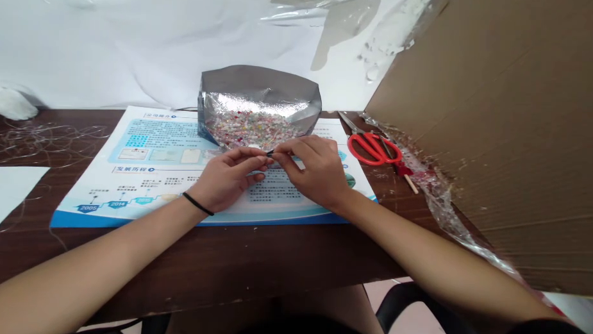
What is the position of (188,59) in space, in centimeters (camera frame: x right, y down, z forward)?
(-16.5, -21.9, 28.6)

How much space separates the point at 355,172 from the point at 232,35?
1.097 feet

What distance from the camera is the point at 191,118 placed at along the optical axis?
1.205ft

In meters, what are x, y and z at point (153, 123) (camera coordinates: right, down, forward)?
(-0.258, -0.105, 0.338)

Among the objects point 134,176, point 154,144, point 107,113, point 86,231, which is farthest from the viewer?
point 107,113

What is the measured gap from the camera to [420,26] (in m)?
0.306

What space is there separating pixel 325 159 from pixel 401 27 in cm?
30.7

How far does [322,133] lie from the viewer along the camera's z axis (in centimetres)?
41.3

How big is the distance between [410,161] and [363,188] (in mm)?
135

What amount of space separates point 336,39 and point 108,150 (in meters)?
0.421

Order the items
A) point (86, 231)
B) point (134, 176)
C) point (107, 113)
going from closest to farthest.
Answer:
point (86, 231) < point (134, 176) < point (107, 113)

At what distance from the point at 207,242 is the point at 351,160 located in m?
0.279

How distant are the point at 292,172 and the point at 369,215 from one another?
10.9 centimetres

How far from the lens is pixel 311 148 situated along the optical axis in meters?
0.229

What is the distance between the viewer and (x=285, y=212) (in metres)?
0.283

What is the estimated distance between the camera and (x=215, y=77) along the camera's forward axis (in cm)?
32.7

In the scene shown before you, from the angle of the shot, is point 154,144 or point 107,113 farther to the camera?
point 107,113

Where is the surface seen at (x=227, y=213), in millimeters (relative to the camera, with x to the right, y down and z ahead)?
(-91, 82, 264)

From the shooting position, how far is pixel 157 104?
12.92 inches

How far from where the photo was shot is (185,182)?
0.284 metres

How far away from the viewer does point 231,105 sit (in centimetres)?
37.9

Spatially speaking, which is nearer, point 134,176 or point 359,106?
point 134,176
